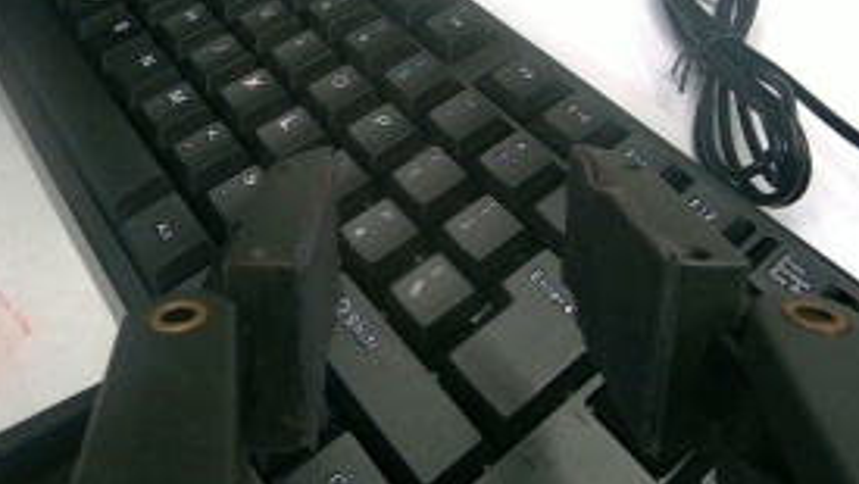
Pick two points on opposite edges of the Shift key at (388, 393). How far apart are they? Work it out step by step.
Actual size ≈ 1.7 cm
Edge pixels: (353, 423), (422, 366)
Size in the image = √((422 − 353)² + (423 − 366)²) = 89 px
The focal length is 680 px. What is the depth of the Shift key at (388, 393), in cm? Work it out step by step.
Distance = focal length × actual size ÷ size in the image = 680 × 1.7 ÷ 89 = 13.0 cm
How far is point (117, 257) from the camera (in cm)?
15.9
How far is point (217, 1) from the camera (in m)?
0.210
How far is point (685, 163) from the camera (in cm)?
16.4
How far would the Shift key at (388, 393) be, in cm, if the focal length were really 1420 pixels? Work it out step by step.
Distance = focal length × actual size ÷ size in the image = 1420 × 1.7 ÷ 89 = 27.1 cm
